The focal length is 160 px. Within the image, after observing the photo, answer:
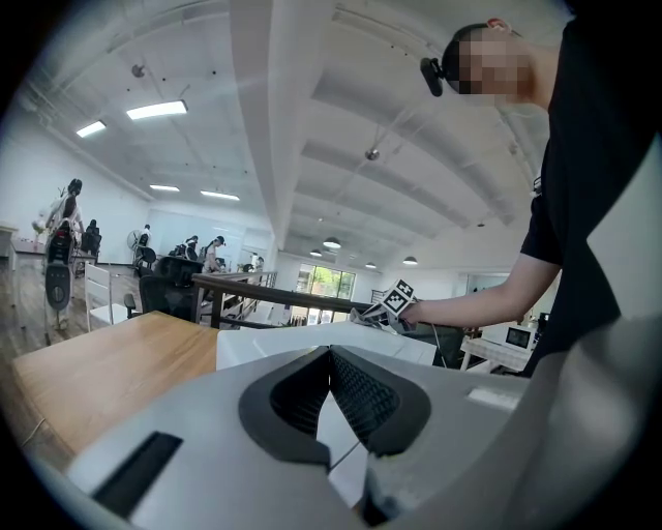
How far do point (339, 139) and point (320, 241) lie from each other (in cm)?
399.0

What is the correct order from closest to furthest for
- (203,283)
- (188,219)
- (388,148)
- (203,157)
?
(203,283), (388,148), (203,157), (188,219)

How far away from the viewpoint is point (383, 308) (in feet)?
1.528

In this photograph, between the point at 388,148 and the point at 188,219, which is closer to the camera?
the point at 388,148

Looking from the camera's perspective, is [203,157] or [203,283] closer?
[203,283]

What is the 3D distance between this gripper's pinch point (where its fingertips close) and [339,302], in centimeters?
105.1

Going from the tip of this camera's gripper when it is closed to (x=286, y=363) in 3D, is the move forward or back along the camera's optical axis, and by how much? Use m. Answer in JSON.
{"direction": "back", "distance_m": 0.036}

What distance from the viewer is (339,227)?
5665 millimetres

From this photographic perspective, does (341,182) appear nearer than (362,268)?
Yes

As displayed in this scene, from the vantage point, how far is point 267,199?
87.48 inches

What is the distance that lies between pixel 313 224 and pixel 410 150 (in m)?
4.153

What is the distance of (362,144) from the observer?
8.162ft

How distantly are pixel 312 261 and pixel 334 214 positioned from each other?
2.005m

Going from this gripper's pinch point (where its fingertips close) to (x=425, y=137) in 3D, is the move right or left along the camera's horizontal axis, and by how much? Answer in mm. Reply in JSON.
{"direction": "right", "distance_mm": 1580}

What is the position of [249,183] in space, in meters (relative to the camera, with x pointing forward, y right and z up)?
(4.143, -2.469, 2.505)

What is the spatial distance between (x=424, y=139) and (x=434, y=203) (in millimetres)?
2201

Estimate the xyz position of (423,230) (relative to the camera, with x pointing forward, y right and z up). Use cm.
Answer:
(504.9, 332.8, 126.6)

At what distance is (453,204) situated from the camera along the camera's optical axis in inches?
137.37

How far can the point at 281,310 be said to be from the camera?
6.766 metres

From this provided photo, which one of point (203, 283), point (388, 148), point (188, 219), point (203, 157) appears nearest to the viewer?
point (203, 283)

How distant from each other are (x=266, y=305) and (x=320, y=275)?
2.383 meters

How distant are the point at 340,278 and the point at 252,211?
13.175 ft

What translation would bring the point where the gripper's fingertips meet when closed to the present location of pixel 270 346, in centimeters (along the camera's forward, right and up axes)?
(13.3, -11.2, -8.6)

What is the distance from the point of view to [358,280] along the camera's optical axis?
6132 millimetres

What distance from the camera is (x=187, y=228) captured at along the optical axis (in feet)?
13.223

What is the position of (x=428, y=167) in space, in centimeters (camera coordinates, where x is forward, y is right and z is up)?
(259.8, 202.3, 203.5)

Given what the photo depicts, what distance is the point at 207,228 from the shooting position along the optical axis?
14.212 ft
